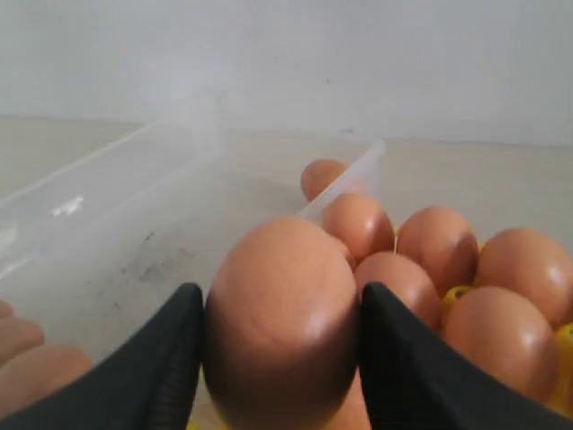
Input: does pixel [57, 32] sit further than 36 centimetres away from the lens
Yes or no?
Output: Yes
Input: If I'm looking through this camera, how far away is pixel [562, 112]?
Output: About 38.4 centimetres
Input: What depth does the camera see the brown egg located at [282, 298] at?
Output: About 10.6 centimetres
